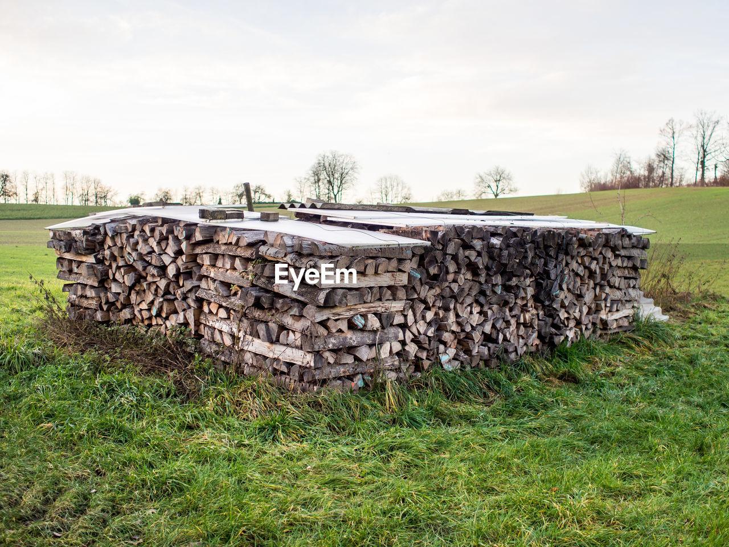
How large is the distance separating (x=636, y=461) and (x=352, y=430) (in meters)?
2.05

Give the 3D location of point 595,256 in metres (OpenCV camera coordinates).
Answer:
(3.17, -0.24, 6.86)

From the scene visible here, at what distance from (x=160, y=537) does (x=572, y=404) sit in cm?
371

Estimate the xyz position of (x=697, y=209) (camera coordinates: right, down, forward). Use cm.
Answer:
(1758, -335, 2639)

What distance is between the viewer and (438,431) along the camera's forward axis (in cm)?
383

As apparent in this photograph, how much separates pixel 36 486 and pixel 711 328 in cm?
926

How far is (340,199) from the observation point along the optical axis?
1942 cm

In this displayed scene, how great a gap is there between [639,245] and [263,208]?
10.3 meters

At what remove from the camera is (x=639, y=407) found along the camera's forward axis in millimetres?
4699

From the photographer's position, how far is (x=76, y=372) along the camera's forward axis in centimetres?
467

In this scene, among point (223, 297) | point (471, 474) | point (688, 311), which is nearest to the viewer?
point (471, 474)

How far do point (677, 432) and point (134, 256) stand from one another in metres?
5.75

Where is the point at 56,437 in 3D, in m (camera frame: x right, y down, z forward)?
(-2.25, 1.20, 3.65)

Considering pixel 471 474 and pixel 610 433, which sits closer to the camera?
pixel 471 474

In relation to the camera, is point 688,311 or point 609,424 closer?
point 609,424

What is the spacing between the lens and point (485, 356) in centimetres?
526

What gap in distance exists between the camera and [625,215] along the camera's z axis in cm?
2648

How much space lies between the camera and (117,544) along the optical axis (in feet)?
8.52

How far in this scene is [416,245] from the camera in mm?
4551

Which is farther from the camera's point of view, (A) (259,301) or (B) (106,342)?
(B) (106,342)

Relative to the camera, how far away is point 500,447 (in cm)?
365

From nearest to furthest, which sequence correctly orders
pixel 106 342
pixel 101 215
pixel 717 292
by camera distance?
1. pixel 106 342
2. pixel 101 215
3. pixel 717 292

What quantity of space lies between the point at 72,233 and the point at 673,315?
10.1 metres
